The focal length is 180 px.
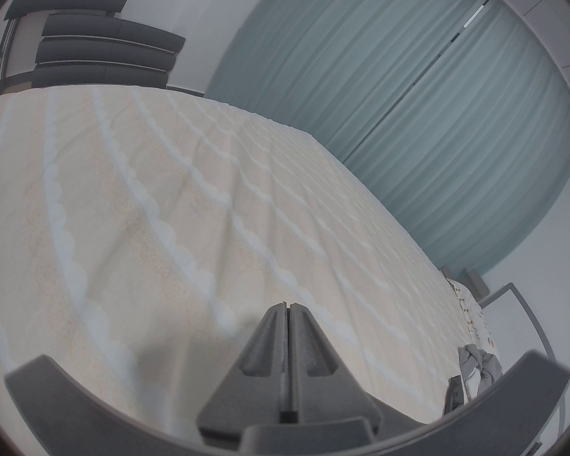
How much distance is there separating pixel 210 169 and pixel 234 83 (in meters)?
1.834

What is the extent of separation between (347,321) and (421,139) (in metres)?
1.385

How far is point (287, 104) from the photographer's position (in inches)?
50.35

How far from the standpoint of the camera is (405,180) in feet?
3.690

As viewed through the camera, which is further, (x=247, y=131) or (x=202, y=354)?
(x=247, y=131)

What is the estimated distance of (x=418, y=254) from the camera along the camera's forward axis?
0.775 metres

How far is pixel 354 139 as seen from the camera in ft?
3.842

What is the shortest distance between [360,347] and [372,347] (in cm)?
2.8

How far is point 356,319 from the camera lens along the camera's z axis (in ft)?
0.668

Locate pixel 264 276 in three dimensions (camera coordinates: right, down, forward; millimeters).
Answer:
(-20, 47, 168)

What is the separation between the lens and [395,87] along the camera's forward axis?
0.883 metres

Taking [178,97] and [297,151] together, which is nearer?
[178,97]

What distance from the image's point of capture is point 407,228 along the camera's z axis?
125.1 centimetres

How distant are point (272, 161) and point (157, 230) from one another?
0.288 m

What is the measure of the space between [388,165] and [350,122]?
1.400 ft

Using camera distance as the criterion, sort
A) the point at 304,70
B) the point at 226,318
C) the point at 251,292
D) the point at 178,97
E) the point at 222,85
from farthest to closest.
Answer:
the point at 222,85 → the point at 304,70 → the point at 178,97 → the point at 251,292 → the point at 226,318

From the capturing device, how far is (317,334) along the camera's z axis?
0.228 ft

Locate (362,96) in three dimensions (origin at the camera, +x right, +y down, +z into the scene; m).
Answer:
(0.565, -0.945, 1.012)

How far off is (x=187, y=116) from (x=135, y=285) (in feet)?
1.077

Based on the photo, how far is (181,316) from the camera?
0.103 metres

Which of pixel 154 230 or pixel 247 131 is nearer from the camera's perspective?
pixel 154 230

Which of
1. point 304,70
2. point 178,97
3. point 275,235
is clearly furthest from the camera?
point 304,70

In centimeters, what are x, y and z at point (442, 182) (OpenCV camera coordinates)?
(117.2, -32.1, 100.3)
